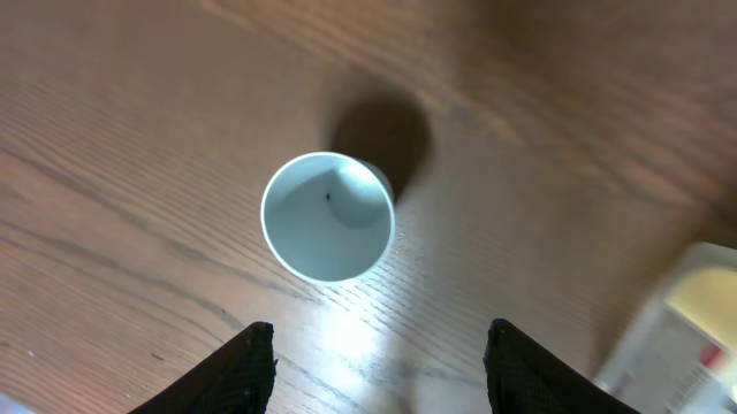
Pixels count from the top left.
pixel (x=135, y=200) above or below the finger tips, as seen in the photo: above
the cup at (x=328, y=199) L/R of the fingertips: left
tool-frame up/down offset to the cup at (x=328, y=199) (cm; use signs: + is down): 5.2
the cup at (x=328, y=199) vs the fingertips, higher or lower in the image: higher
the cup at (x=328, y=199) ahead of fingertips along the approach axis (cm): 19.8
